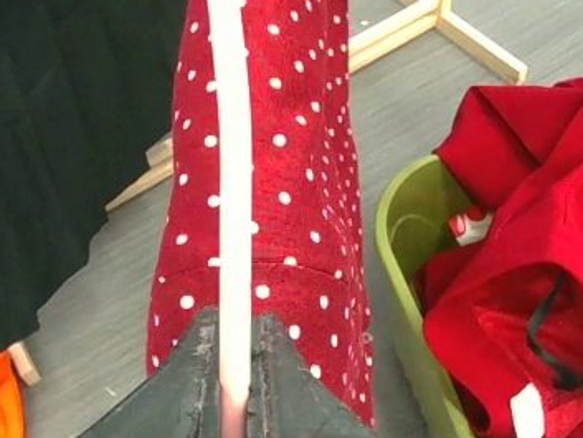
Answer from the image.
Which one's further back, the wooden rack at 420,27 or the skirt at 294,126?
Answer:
the wooden rack
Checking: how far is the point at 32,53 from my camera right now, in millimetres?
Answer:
~457 mm
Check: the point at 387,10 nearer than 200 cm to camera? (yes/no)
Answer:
yes
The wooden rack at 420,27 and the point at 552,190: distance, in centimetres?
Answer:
~46.6 cm
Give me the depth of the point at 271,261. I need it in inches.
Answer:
~6.5 in
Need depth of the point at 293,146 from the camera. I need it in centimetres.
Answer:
~18.3 cm
